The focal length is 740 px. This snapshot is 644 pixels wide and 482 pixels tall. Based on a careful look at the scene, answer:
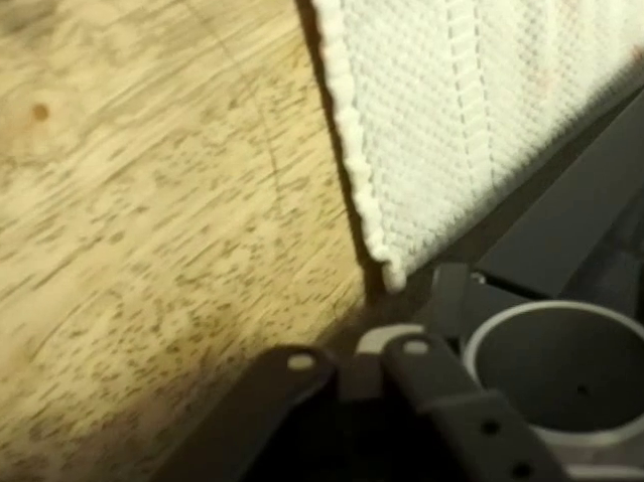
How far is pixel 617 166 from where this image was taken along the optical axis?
0.251 meters

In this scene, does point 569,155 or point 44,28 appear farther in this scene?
point 569,155

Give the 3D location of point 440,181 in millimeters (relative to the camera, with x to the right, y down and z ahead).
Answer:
(39, -20, 240)

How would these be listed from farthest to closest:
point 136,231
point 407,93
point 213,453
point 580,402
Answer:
point 407,93 > point 136,231 > point 580,402 > point 213,453

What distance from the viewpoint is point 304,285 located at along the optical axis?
20.1 centimetres

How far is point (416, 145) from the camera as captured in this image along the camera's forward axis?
22.6 cm

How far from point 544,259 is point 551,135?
0.100 m

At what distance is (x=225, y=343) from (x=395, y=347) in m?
0.069

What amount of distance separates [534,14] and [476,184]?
0.233 ft

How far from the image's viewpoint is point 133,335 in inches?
6.47

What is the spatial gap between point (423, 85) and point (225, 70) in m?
0.075

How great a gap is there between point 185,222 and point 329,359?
63 millimetres

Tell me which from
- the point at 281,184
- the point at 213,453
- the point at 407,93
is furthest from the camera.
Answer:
the point at 407,93

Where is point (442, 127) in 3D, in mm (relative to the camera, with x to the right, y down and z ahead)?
(39, -37, 237)

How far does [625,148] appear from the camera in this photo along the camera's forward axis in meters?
0.259

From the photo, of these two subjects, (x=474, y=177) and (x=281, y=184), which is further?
(x=474, y=177)

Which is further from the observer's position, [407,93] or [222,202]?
[407,93]

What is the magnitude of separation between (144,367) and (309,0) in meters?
0.097

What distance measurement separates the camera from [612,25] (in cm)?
32.3

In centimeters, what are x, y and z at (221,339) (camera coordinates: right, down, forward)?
(-2.4, 2.4, 18.3)

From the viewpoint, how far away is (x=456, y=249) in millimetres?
245

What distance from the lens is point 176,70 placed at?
0.532 ft

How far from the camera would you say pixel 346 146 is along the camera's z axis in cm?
20.3
